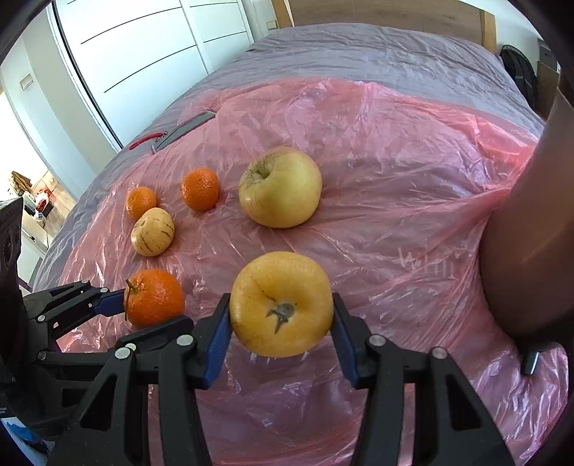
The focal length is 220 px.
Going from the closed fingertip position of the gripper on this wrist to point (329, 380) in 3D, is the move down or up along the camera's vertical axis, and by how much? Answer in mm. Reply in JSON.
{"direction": "down", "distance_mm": 46}

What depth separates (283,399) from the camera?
0.357 ft

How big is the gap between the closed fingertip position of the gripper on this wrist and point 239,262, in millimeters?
60

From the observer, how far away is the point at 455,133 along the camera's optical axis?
0.18 m

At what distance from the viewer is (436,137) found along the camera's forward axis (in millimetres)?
182

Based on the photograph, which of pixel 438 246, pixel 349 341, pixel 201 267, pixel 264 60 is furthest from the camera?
pixel 264 60

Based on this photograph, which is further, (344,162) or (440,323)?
(344,162)

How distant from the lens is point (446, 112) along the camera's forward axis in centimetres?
19.7

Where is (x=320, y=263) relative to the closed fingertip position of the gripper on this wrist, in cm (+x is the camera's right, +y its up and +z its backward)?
(2.7, 2.1, -2.1)

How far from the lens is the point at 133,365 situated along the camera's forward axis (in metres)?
0.06

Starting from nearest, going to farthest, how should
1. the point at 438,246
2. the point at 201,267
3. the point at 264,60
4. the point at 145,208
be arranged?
the point at 438,246, the point at 201,267, the point at 145,208, the point at 264,60

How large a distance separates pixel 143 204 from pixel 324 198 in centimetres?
21.4

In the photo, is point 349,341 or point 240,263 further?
point 240,263

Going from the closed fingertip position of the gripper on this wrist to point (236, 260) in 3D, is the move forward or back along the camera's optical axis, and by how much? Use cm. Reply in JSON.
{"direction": "forward", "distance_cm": 4.8}

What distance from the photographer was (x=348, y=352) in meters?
0.07

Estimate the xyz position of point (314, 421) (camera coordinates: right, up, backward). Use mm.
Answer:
(20, -104, -94)

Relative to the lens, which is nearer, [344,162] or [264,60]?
[344,162]

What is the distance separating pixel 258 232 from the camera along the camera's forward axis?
187 mm

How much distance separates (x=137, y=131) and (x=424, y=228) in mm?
1070

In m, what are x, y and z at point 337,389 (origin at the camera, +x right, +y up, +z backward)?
(0.033, -0.085, -0.103)

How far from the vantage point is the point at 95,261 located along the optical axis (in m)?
0.22

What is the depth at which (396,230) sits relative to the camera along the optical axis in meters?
0.15

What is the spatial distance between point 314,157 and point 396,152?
0.09 m

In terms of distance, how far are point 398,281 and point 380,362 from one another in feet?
0.27

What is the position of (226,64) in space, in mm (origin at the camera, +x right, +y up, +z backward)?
(-245, 808, -754)

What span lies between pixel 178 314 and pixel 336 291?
4.12 inches

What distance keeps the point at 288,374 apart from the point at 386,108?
1.028 ft
